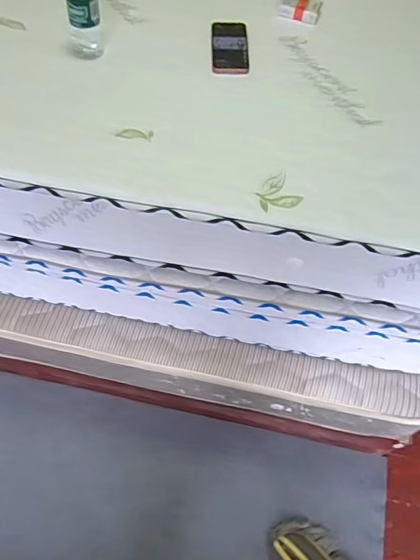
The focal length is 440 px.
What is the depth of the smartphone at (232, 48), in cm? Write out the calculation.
Edge pixels: (230, 22), (230, 74)
Actual span across the line of sight ≈ 11.1 cm
Span in the image = 74 − 22 = 52 px
Depth = focal length × actual span / span in the image = 440 × 11.1 / 52 = 93.9 cm
